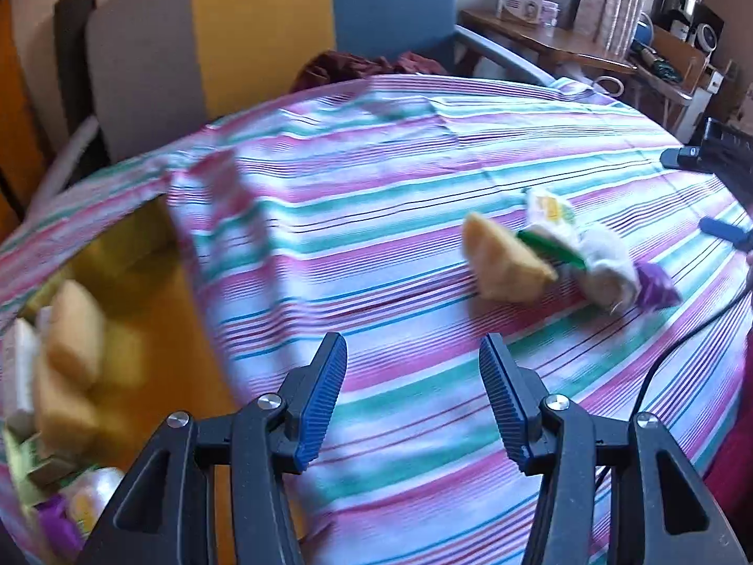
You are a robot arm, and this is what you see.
Along the camera's viewing axis, the yellow sponge at <508, 269> is 209 millimeters out.
To grasp the yellow sponge at <508, 269>, the gripper must open about 43 millimeters.
The real-world length of the yellow sponge at <508, 269> comes to approximately 73 millimeters.
